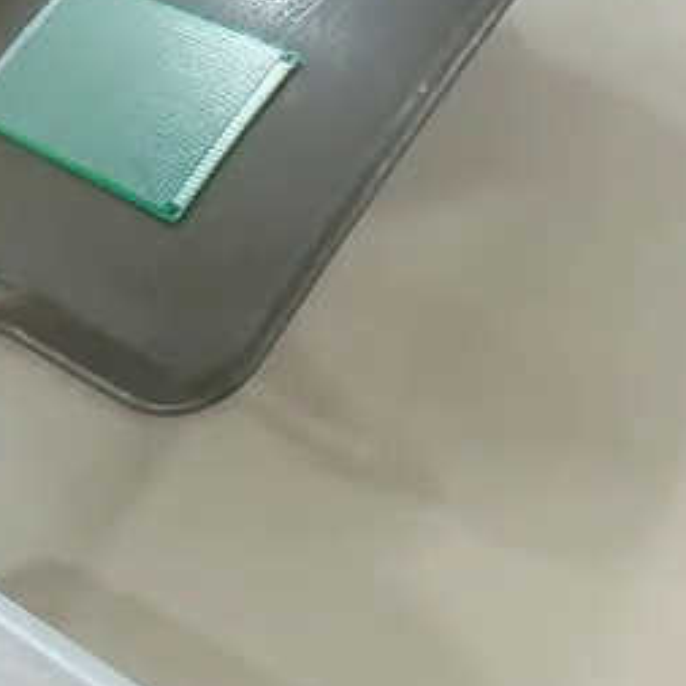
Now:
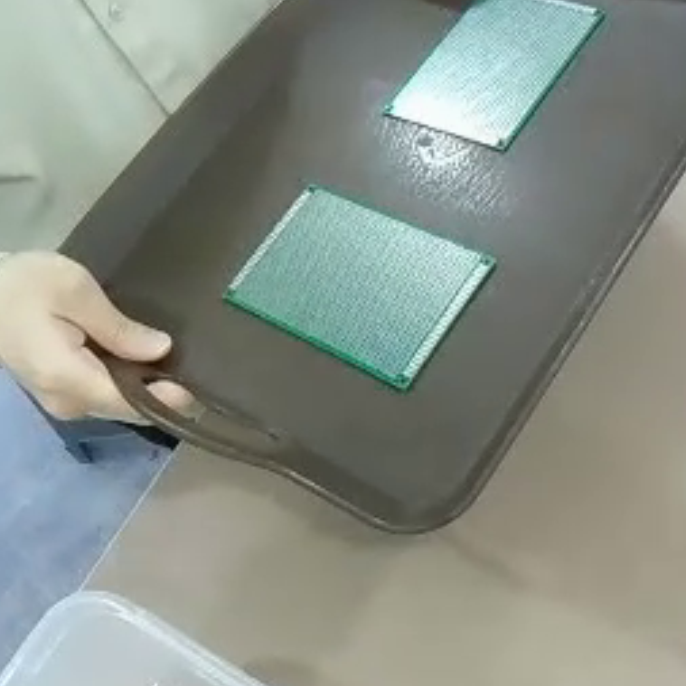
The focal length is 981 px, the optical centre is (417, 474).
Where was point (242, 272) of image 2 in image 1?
out of view
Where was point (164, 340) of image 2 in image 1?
out of view
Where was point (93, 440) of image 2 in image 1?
out of view
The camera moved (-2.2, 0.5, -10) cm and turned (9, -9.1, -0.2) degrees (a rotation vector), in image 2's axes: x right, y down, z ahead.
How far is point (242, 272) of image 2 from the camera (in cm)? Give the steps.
In image 1: out of view, so can't triangulate
Depth by eye ≈ 49.5 cm
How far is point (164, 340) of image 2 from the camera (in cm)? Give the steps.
In image 1: out of view, so can't triangulate
Depth by eye ≈ 48.6 cm
